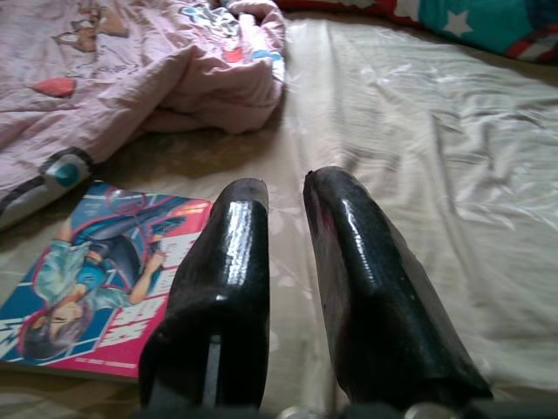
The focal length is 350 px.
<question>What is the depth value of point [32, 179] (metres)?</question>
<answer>0.389 metres</answer>
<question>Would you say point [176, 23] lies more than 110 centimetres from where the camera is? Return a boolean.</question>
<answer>false</answer>
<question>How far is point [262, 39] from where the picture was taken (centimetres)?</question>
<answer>66.6 centimetres</answer>
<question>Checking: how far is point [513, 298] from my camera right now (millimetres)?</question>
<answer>341 millimetres</answer>
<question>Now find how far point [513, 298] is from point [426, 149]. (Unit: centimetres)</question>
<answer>25.6 centimetres</answer>
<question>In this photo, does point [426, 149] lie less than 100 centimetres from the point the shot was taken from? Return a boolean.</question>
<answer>true</answer>
